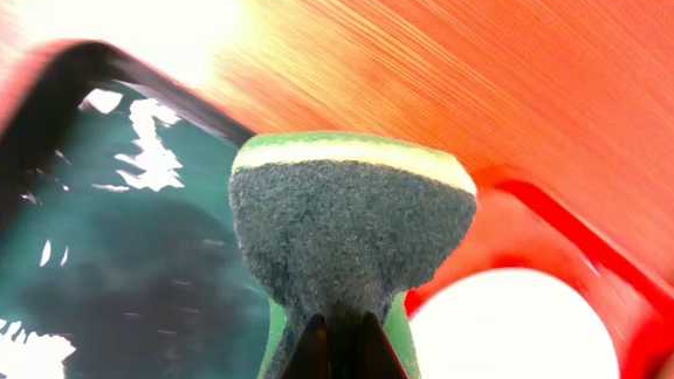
Give a pixel on a black tray, and its distance along the optical axis in m. Answer in JSON. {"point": [110, 268], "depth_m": 0.202}
